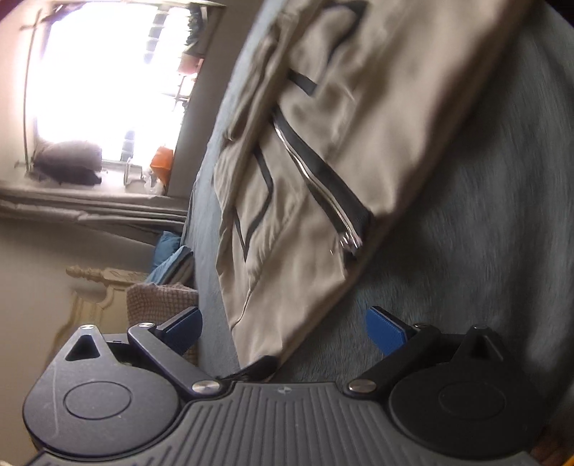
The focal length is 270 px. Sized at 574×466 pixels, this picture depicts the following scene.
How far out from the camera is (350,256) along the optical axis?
16.5 centimetres

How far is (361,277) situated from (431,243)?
5.6cm

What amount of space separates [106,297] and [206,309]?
1.320 m

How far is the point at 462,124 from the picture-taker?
0.099 meters

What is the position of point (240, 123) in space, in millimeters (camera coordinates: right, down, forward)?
(-78, -211, 417)

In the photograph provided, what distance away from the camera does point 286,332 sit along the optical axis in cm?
22.1

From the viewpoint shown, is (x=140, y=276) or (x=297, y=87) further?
(x=140, y=276)

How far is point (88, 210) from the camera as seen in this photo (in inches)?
59.99

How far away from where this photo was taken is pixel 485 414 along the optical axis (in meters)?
0.038

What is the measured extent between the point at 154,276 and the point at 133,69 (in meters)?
1.955

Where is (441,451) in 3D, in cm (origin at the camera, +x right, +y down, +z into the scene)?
(2.9, 3.9, 3.3)

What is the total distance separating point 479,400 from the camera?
0.042 metres

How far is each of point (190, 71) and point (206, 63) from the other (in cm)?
41.8

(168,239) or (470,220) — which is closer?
(470,220)

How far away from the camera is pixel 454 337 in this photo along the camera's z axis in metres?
0.075

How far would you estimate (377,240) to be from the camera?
149 mm

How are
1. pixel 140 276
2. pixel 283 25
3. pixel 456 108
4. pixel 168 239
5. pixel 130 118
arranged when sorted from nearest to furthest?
pixel 456 108 → pixel 283 25 → pixel 168 239 → pixel 140 276 → pixel 130 118

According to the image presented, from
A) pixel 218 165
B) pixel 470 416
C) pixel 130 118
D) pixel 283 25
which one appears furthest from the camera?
pixel 130 118

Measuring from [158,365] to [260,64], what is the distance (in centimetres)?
44.7

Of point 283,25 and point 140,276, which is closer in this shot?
point 283,25

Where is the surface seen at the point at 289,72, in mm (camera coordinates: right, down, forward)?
(4, -218, 284)

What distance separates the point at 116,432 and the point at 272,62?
429mm

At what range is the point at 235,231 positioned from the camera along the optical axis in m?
0.395
